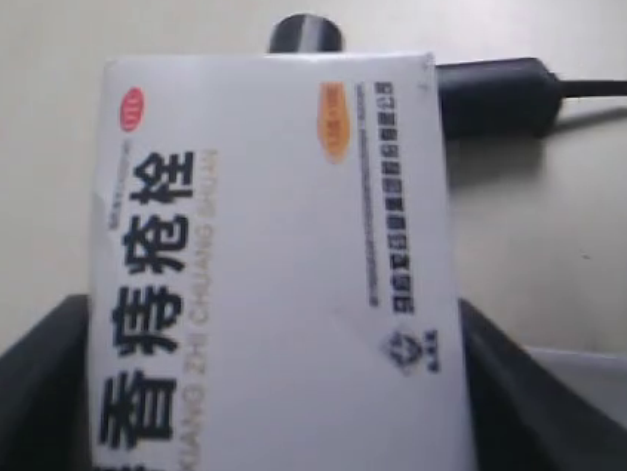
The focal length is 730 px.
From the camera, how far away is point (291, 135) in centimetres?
10.4

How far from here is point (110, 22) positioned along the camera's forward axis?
17.17 inches

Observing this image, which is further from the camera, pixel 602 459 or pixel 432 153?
pixel 432 153

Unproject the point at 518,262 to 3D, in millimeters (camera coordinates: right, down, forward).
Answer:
(87, 11, 323)

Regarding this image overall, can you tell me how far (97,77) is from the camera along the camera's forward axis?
0.406 meters

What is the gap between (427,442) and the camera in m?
0.093

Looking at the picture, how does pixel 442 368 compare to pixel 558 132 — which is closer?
pixel 442 368

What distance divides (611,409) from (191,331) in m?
0.235

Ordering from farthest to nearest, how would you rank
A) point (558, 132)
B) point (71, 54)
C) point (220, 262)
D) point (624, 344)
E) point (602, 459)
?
point (71, 54)
point (558, 132)
point (624, 344)
point (220, 262)
point (602, 459)

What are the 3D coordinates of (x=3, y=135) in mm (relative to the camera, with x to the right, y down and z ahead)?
(-168, -54, 383)

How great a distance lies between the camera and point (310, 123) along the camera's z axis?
10.5 cm

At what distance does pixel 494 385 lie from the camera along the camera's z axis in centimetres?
9.2

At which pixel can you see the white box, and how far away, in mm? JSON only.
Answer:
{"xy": [270, 203], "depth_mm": 100}

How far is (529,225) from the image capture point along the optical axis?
1.096 feet

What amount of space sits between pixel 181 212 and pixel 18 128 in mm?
325

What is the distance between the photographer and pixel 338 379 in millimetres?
93

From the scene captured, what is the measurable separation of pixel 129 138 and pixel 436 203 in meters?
0.045
